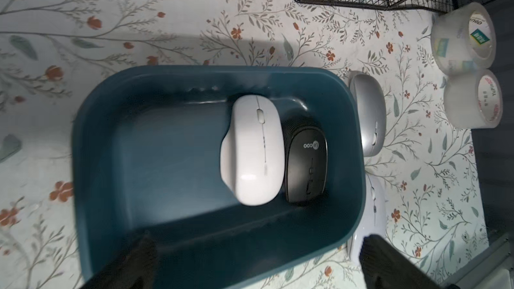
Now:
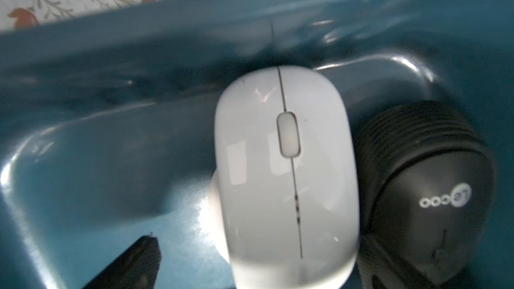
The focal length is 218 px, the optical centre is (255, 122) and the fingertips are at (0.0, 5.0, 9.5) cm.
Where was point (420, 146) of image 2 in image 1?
[302, 126]
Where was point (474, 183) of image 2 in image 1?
[319, 142]
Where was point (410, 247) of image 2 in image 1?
[301, 162]
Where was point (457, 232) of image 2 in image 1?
[317, 160]
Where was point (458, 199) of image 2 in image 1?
[315, 146]
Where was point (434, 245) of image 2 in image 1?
[309, 164]
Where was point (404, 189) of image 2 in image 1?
[298, 140]
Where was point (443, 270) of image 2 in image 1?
[315, 181]
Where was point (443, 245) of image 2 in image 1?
[312, 165]
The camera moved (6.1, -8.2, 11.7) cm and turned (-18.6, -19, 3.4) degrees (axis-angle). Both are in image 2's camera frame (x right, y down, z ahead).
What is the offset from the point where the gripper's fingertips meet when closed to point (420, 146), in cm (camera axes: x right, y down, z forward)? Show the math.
Match in image 1: (302, 126)
Lens distortion: small
With the camera's turn undone = (302, 126) rotated by (18.6, 19, -3.4) degrees = (391, 41)
Disparity in y = 41 - 146 = -105 px
Pixels from centre = 41 - 122 = -81 px
Depth = (focal length * move down - pixels from centre * move ahead) / disparity = (218 * (-8.2) - (-81) * 11.7) / (-105) = (-1787.6 - (-947.7)) / (-105) = -839.9 / (-105) = 8.0 cm
Right of the camera = (x - centre x) * depth / focal length = (420 - 255) * 8.0 / 218 = 6.1 cm
Down from the camera = (y - centre y) * depth / focal length = (146 - 122) * 8.0 / 218 = 0.9 cm
From the fingertips = (right, down, depth) - fingertips = (6.1, 0.9, 8.0) - (0.0, 5.0, 9.5) = (6.1, -4.1, -1.5) cm
Is that point where the fingertips would close? no
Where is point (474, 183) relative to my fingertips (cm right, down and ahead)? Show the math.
Match in image 1: (319, 142)
Lens distortion: small
With the camera's turn undone = (319, 142) rotated by (18.6, 19, -3.4) degrees = (413, 59)
Disparity in y = 59 - 183 = -124 px
Pixels from centre = 59 - 122 = -63 px
Depth = (focal length * move down - pixels from centre * move ahead) / disparity = (218 * (-8.2) - (-63) * 11.7) / (-124) = (-1787.6 - (-737.1)) / (-124) = -1050.5 / (-124) = 8.5 cm
Right of the camera: about 8.5 cm
Down from the camera: about 2.2 cm
From the fingertips = (right, down, depth) - fingertips = (8.5, 2.2, 8.5) - (0.0, 5.0, 9.5) = (8.5, -2.8, -1.0) cm
Is that point where the fingertips would close? no
